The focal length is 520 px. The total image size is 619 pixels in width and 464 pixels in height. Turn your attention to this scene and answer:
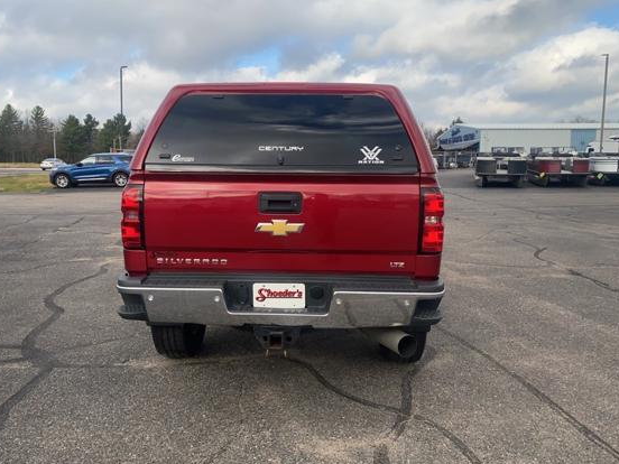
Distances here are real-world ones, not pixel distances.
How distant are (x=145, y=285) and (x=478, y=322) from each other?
3.38 metres

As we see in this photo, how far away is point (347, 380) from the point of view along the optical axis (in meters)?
3.81

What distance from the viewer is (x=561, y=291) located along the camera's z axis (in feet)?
21.1

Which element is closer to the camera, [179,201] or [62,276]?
[179,201]

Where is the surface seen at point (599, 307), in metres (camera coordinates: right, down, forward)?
(3.19, 0.83, 5.78)

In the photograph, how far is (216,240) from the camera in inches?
127

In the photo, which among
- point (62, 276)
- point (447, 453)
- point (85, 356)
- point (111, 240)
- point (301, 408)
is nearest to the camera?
point (447, 453)

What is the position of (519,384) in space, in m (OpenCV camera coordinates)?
(1.51, 1.10, 3.76)

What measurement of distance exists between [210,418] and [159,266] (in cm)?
100

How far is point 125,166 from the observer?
85.7 ft

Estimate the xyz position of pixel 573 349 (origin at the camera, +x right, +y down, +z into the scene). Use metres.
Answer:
(2.25, 1.00, 4.48)

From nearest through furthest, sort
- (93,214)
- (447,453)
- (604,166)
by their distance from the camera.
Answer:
(447,453), (93,214), (604,166)

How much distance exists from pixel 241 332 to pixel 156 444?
193cm

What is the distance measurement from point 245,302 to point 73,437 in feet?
4.06

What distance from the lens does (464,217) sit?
567 inches

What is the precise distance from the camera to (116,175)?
85.6 ft

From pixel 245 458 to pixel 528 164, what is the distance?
27275mm

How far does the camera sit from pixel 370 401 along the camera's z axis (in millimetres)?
3477

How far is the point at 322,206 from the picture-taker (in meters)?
3.18

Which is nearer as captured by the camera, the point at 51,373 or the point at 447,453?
the point at 447,453

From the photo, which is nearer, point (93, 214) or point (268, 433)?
point (268, 433)

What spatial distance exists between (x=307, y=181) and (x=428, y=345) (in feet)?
6.91

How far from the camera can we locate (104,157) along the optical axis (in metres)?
26.4
